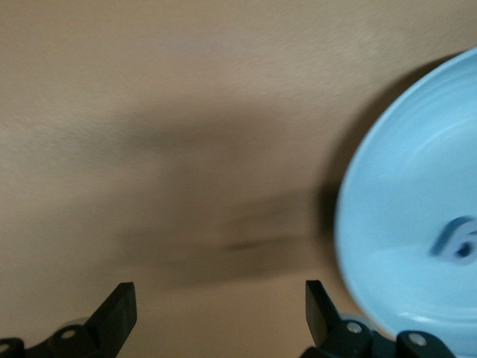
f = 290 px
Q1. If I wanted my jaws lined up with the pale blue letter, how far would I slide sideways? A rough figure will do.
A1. right: 15 cm

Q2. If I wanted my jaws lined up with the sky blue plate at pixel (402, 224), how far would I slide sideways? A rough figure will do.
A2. right: 12 cm

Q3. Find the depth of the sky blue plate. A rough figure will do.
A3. 19 cm

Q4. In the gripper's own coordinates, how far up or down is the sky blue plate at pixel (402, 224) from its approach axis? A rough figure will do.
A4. up: 3 cm

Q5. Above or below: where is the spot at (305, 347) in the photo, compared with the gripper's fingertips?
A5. below

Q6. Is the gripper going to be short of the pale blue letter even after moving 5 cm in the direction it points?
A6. no

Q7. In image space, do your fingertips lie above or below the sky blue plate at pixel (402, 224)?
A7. below

